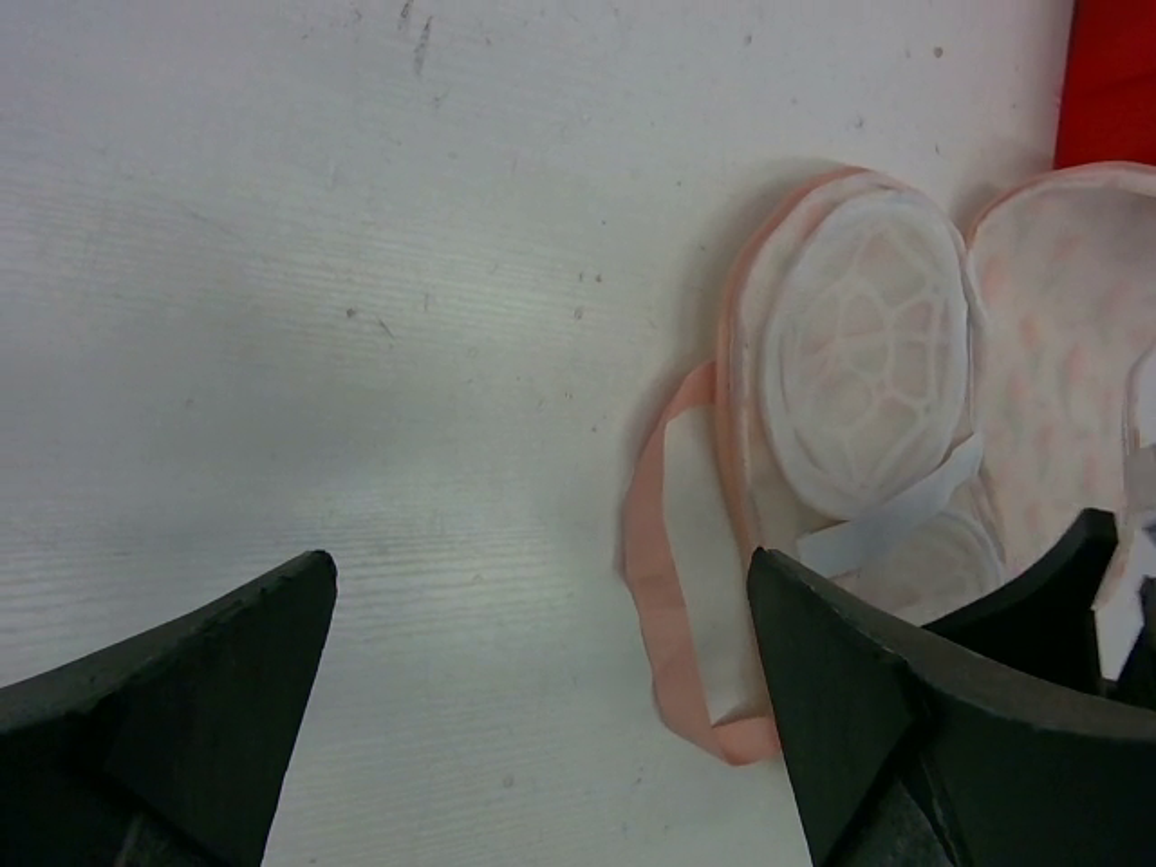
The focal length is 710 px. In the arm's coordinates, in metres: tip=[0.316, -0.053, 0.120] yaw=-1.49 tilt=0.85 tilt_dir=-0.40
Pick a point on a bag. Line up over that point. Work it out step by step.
Bag: pixel (916, 389)
Where the gripper would land: (413, 476)
Gap right in the image ≈ 0.253 m
Gap up in the image ≈ 0.027 m
Image right, in the arm's axes = (cos(yaw), sin(yaw)) = (cos(-1.49), sin(-1.49)) = (0.081, -0.997)
Image up, in the arm's axes = (-sin(yaw), cos(yaw)) = (0.997, 0.081)
Move = gap right · image right + gap up · image up = 0.253 · (0.081, -0.997) + 0.027 · (0.997, 0.081) = (0.047, -0.250) m
Goal = tip + move = (0.316, -0.053) + (0.047, -0.250) = (0.363, -0.303) m
Distance to move = √(0.047² + (-0.250)²) = 0.254 m
Already lined up (within 0.02 m)? 0.254 ≥ 0.02, so no
